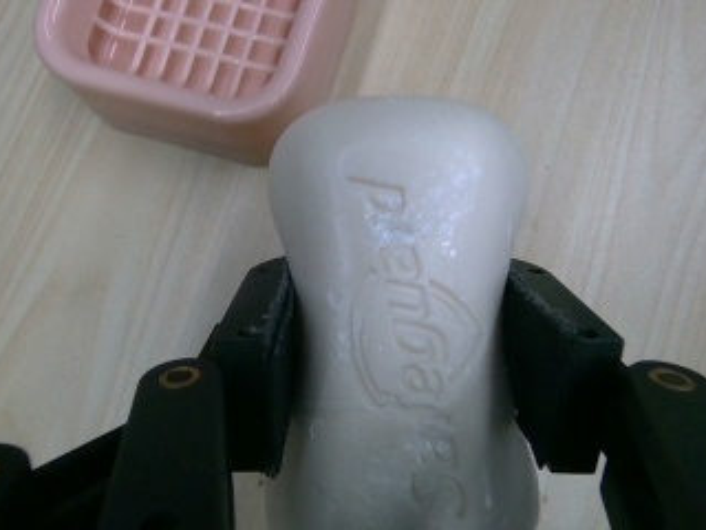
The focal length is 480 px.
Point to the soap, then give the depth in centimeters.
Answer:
(400,321), 7.1 centimeters

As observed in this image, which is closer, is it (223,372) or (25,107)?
(223,372)

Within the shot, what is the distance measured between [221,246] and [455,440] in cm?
11.7

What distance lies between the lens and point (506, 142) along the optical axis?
0.266 feet

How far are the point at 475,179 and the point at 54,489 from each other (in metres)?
0.072

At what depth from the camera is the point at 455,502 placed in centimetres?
6.9

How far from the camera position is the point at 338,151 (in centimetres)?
7.5

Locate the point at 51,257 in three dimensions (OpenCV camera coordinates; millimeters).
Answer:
(-105, -3, 167)

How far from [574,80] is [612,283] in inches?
2.85

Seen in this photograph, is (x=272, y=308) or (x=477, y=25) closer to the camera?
(x=272, y=308)

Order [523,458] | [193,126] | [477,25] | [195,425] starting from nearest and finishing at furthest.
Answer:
[195,425] < [523,458] < [193,126] < [477,25]

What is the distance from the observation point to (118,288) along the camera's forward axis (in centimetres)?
16.4

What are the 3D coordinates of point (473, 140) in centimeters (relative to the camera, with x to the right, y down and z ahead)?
(1.9, -2.0, 7.7)

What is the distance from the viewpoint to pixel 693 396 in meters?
0.062

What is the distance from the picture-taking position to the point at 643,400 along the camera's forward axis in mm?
61

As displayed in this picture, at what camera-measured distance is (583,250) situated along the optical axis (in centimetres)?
16.0

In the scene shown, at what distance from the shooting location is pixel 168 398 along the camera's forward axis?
0.061 metres

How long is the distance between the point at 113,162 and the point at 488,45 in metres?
0.141
